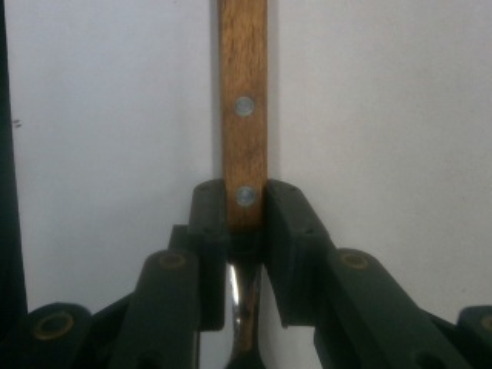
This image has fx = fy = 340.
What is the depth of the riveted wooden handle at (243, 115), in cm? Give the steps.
Actual span ≈ 1.2 cm
Opposite edges: (222, 115), (266, 115)
Span in pixels = 266 − 222 = 44 px
Distance from the camera = focal length × actual span / span in pixels = 340 × 1.2 / 44 = 9.3 cm
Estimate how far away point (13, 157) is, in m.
0.114
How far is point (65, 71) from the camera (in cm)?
11.4
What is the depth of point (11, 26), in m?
0.115
